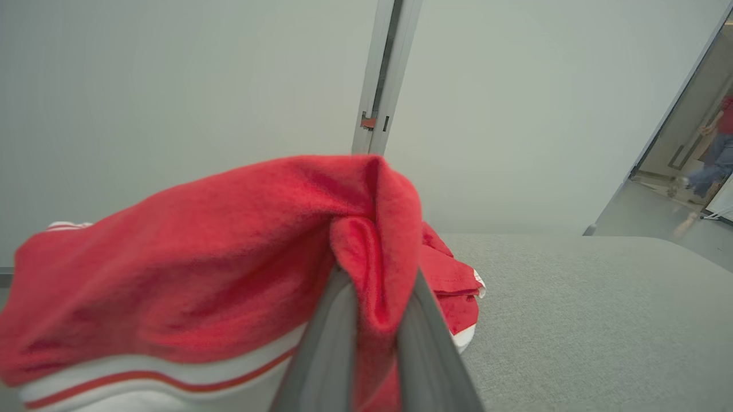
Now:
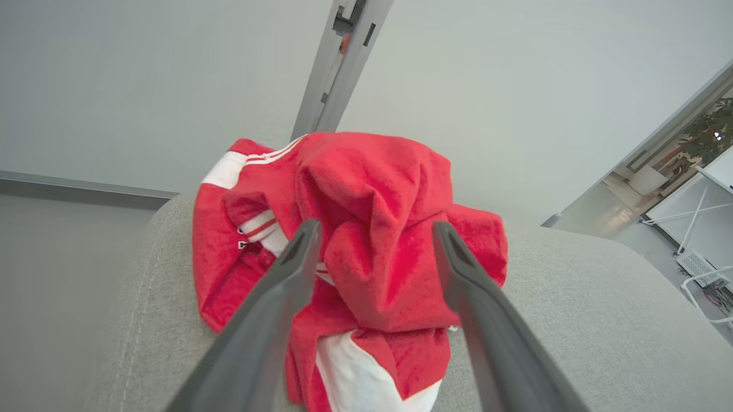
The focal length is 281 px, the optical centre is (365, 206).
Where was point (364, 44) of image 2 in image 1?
[383, 130]
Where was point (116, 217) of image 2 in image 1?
hidden
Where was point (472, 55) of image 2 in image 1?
[464, 117]
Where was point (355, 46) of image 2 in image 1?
[377, 133]
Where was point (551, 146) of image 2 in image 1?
[559, 167]
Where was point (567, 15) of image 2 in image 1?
[530, 71]
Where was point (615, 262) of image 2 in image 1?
[641, 253]
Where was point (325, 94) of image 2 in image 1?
hidden
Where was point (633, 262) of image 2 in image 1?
[664, 251]
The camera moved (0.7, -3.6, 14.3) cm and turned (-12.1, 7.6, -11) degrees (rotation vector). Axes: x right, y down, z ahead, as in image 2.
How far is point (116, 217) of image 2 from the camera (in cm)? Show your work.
Match in image 1: hidden, so can't triangulate
Estimated depth: about 54.5 cm
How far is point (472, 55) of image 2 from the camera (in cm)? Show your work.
Match in image 1: (464, 117)
Lens distortion: small
Corrected for the turn = (464, 117) rotated by (12.1, -7.6, 11) degrees = (452, 71)
Disparity in x = 452 - 472 = -20 px
Pixels from centre = 452 - 365 = 87 px
Depth = (focal length * move right - pixels from centre * move ahead) / disparity = (281 * 0.7 - 87 * 14.3) / (-20) = (196.7 - 1244.1) / (-20) = -1047.4 / (-20) = 52.4 cm
